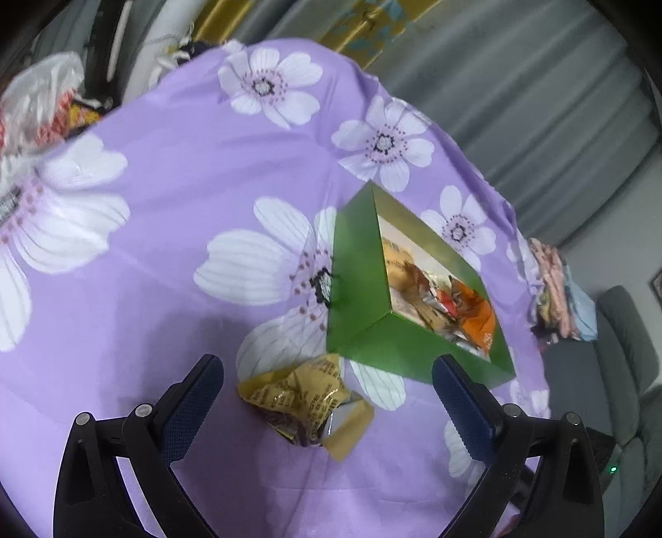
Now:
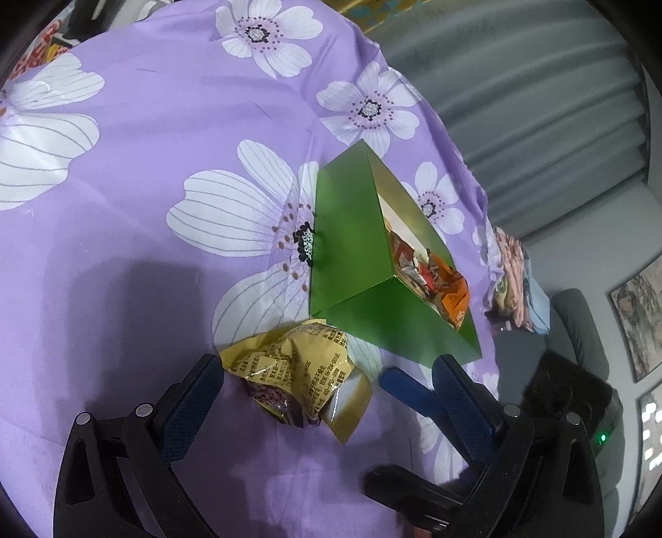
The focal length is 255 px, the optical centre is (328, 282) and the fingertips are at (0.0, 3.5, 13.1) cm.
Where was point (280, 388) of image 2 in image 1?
[289, 414]
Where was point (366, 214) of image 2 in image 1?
[371, 255]
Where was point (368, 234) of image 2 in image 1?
[374, 271]
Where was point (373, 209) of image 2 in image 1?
[376, 250]
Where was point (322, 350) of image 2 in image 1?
[318, 381]
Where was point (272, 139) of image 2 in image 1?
[287, 192]
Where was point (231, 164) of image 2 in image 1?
[249, 223]
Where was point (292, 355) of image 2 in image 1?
[296, 386]
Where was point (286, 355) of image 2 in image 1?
[292, 386]
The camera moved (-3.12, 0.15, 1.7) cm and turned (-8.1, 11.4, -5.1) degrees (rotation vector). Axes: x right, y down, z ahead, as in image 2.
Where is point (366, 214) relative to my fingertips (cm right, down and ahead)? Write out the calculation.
Match in image 1: (371, 255)
Lens distortion: small
With the camera's turn undone = (371, 255) rotated by (8.1, -11.4, 5.1) degrees = (324, 220)
Disparity in x = 324 − 366 = -42 px
Pixels from centre = 324 − 328 = -4 px
Depth = (focal length × move right − pixels from centre × move ahead) ÷ disparity = (255 × (-3.12) − (-4) × 1.7) ÷ (-42) = (-795.6 − (-6.8)) ÷ (-42) = -788.8 ÷ (-42) = 18.8 cm
Right of the camera ≈ 2.9 cm
Down from the camera ≈ -5.2 cm
From the fingertips = (right, down, depth) − fingertips = (2.9, -5.2, 18.8) − (0.0, 3.5, 13.1) = (2.9, -8.7, 5.7) cm
Would closing now pinch that exact spot? no
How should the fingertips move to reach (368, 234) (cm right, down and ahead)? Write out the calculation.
Match in image 1: (374, 271)
Lens distortion: small
With the camera's turn undone = (374, 271) rotated by (8.1, -11.4, 5.1) degrees = (325, 237)
Disparity in x = 325 − 368 = -43 px
Pixels from centre = 325 − 328 = -3 px
Depth = (focal length × move right − pixels from centre × move ahead) ÷ disparity = (255 × (-3.12) − (-3) × 1.7) ÷ (-43) = (-795.6 − (-5.1)) ÷ (-43) = -790.5 ÷ (-43) = 18.4 cm
Right of the camera = (x − centre x) × depth ÷ focal length = (368 − 328) × 18.4 ÷ 255 = 2.9 cm
Down from the camera = (y − centre y) × depth ÷ focal length = (234 − 282) × 18.4 ÷ 255 = -3.5 cm
From the fingertips = (right, down, depth) − fingertips = (2.9, -3.5, 18.4) − (0.0, 3.5, 13.1) = (2.9, -7.0, 5.3) cm
Would closing now pinch that exact spot? no
